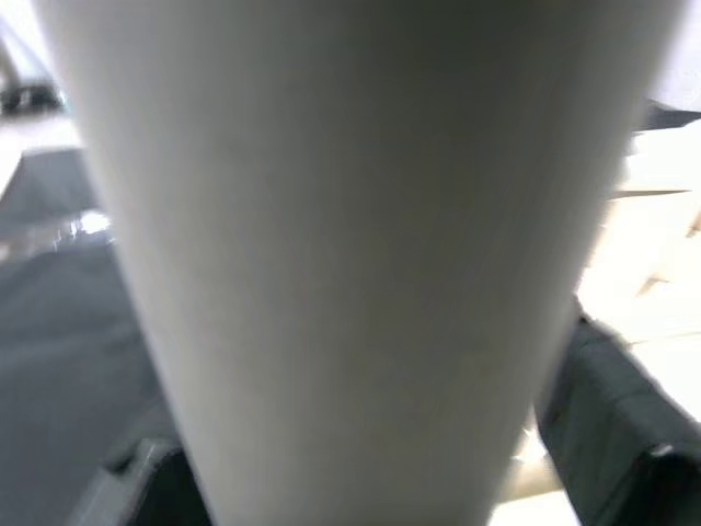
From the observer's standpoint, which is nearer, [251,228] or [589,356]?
[251,228]

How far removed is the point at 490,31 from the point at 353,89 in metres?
0.011

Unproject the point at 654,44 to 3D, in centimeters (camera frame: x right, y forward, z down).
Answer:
(2.7, 3.9, -1.9)

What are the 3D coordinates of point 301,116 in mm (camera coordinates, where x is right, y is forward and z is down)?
(-4, 36, -11)

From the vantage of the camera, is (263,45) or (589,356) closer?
(263,45)

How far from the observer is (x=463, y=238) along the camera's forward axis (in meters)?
0.041

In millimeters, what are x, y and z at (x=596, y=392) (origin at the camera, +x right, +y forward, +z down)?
(35, 63, 20)

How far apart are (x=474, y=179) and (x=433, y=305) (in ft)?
0.044

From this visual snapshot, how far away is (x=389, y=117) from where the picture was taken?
0.036m

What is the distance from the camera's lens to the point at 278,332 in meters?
0.047

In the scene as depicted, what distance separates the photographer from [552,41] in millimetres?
34

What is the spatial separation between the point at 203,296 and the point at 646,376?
6.2 cm

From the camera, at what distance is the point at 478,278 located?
4.3cm

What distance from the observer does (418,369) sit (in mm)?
49

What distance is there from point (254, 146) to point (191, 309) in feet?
0.070

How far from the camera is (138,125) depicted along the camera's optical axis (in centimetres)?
4.0

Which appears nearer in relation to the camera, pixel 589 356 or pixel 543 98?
pixel 543 98

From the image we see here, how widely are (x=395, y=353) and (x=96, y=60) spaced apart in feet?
0.131

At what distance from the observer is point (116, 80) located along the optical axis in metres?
0.039

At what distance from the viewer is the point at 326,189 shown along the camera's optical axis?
39 millimetres
